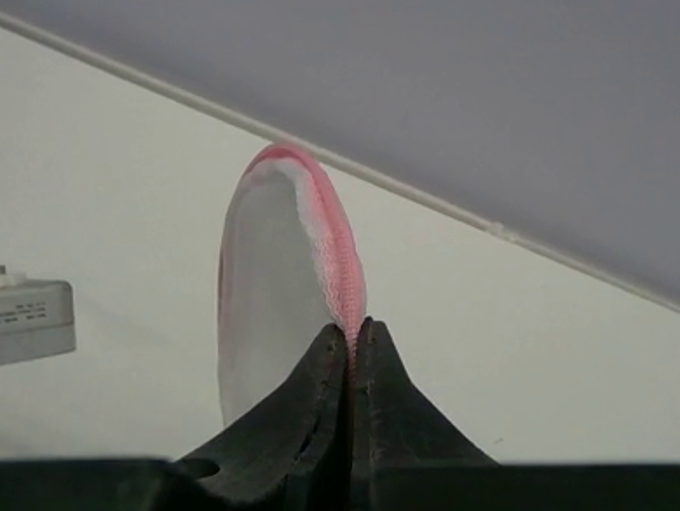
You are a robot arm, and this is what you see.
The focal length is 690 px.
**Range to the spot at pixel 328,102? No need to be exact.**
23in

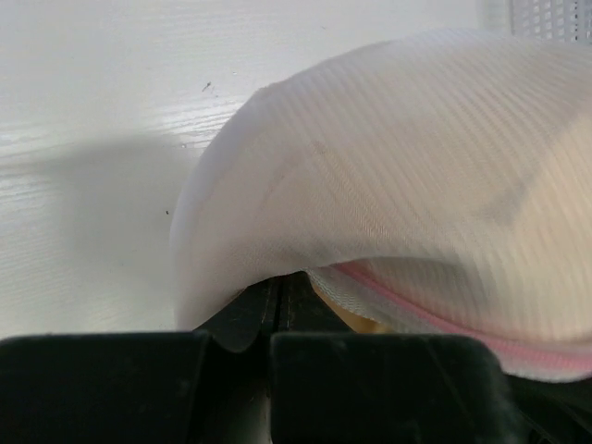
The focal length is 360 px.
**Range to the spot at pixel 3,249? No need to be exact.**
8in

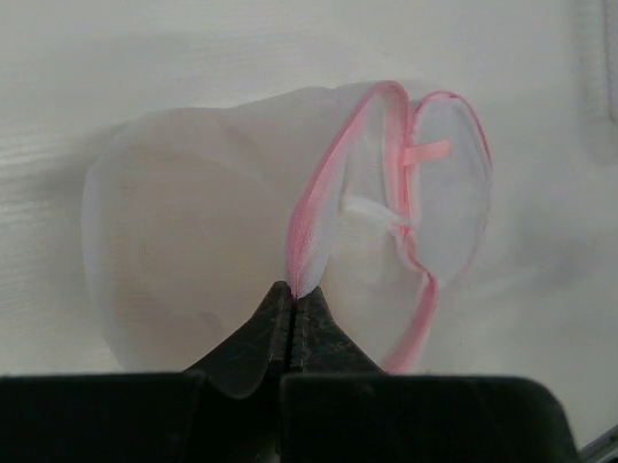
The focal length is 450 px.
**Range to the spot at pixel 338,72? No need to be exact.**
13in

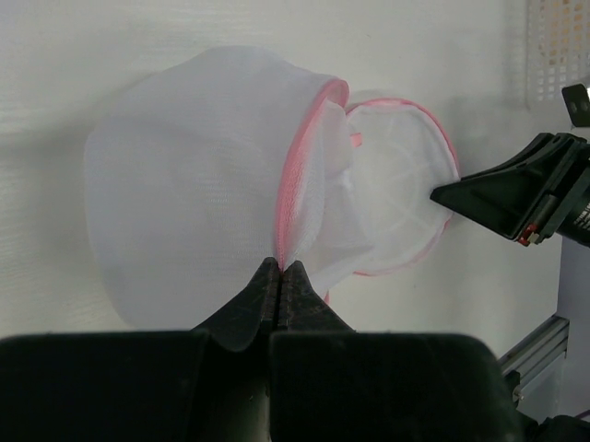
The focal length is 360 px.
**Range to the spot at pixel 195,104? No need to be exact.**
9in

